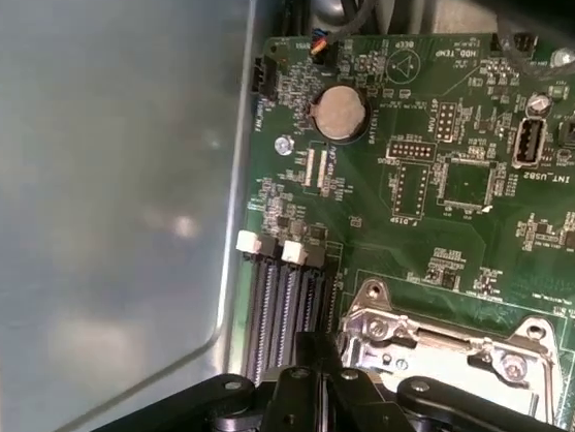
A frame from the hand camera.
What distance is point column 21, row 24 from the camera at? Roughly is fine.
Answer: 9 cm
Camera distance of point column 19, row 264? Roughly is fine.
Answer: 10 cm
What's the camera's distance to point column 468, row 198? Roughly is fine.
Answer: 14 cm
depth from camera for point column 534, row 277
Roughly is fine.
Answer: 13 cm
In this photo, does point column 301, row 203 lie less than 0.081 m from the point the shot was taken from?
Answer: no
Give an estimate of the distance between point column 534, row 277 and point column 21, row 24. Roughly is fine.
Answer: 16 cm
